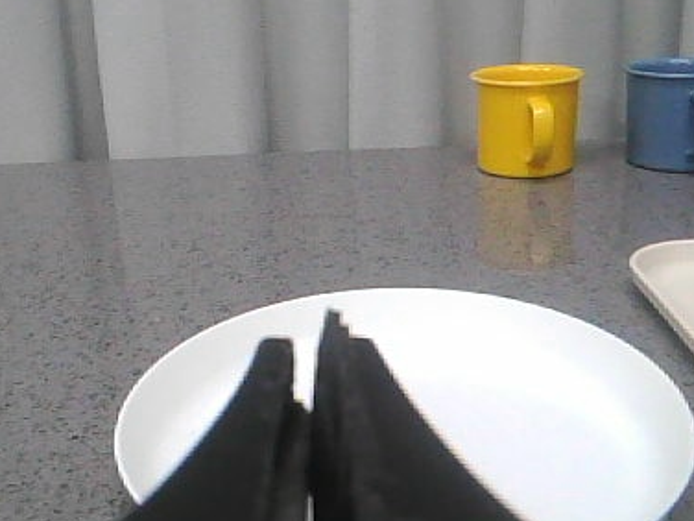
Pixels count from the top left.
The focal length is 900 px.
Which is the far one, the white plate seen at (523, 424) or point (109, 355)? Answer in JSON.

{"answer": "point (109, 355)"}

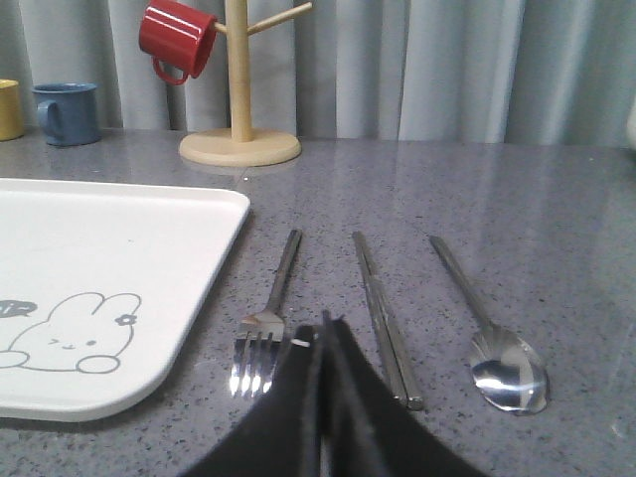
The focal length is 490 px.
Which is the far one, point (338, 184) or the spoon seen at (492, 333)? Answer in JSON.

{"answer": "point (338, 184)"}

